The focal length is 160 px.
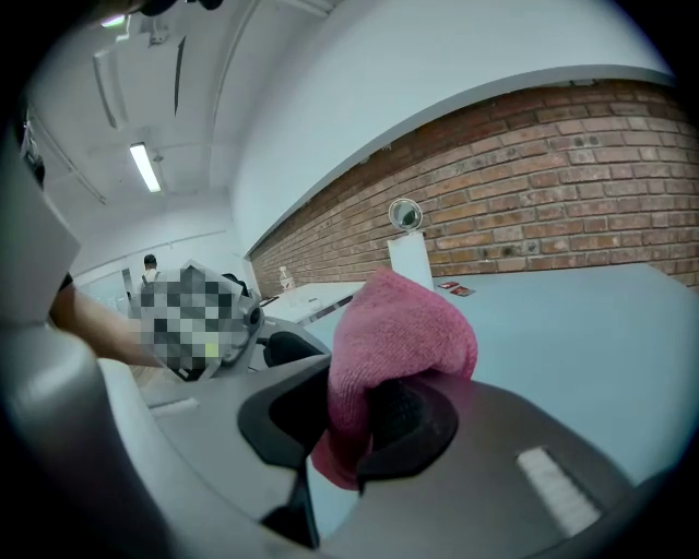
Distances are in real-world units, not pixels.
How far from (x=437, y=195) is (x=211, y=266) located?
162.57 inches

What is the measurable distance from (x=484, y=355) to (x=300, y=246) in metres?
1.546

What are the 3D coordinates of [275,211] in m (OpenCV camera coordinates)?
(-0.730, -0.605, 1.410)

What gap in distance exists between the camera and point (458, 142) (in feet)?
1.547

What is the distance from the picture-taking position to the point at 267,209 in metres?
1.555

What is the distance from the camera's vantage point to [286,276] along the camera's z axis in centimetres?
83.6

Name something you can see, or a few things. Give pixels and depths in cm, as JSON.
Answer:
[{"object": "pink cloth", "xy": [393, 340], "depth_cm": 7.6}]

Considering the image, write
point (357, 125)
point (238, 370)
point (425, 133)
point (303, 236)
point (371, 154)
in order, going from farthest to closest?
1. point (303, 236)
2. point (371, 154)
3. point (357, 125)
4. point (425, 133)
5. point (238, 370)

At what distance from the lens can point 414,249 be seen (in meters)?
0.517

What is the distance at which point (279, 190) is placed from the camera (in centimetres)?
127.8

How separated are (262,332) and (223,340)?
1.86 inches

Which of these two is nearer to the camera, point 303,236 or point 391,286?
point 391,286

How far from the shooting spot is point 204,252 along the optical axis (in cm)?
281.7

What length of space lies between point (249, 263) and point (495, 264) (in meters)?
4.059

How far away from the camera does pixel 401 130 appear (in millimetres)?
539

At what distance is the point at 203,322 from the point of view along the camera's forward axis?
0.349 ft

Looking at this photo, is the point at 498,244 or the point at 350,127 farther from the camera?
the point at 350,127

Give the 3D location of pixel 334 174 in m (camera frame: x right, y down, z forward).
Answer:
(-0.105, -0.582, 0.855)
